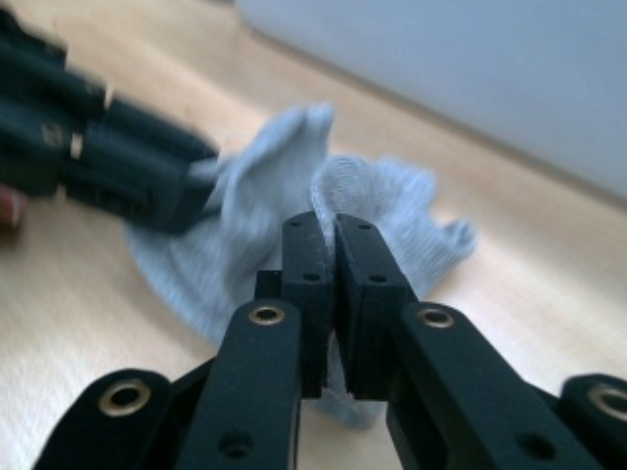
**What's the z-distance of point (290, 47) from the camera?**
Roughly 22.5 centimeters.

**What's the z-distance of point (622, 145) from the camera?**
Roughly 15.3 centimeters.

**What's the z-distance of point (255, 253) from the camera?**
Roughly 10.6 centimeters.

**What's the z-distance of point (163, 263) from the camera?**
Roughly 13.4 centimeters.

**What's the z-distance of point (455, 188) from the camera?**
Roughly 18.2 centimeters.

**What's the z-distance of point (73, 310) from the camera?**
Roughly 14.7 centimeters.

